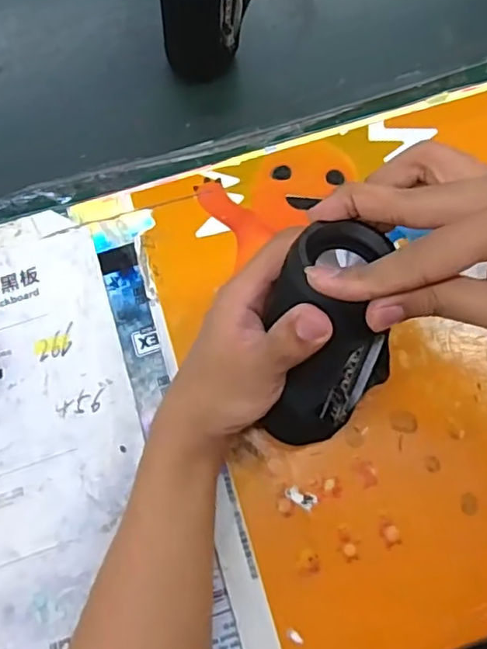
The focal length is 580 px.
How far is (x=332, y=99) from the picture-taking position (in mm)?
497

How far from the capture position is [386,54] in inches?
20.16

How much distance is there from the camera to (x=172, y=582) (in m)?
0.356

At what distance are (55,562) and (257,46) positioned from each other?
448 mm

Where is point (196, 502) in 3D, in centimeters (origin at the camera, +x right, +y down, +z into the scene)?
(-2.8, 10.2, 36.6)

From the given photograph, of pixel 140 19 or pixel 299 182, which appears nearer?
pixel 299 182

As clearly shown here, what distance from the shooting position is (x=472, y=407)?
1.443 feet

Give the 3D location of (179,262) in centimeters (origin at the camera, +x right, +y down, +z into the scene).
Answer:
(-5.1, -5.1, 45.6)

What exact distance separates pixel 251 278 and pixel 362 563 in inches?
8.23

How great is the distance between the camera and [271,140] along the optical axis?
47.9cm

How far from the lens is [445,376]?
443mm

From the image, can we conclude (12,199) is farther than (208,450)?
Yes

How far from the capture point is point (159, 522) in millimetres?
358

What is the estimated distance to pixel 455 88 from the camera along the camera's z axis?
494mm

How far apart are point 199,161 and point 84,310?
154mm

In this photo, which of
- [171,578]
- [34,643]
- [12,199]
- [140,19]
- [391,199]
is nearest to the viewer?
[391,199]

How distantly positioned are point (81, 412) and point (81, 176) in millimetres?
189

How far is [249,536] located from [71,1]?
0.503 m

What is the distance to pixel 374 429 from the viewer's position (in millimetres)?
435

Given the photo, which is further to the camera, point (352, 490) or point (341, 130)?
point (341, 130)

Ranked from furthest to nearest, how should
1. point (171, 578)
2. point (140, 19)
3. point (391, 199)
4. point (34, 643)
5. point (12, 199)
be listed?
point (140, 19), point (12, 199), point (34, 643), point (171, 578), point (391, 199)

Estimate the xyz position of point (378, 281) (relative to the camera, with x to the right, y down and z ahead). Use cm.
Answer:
(6.3, -2.1, 27.6)

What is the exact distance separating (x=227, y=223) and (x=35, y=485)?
0.235m
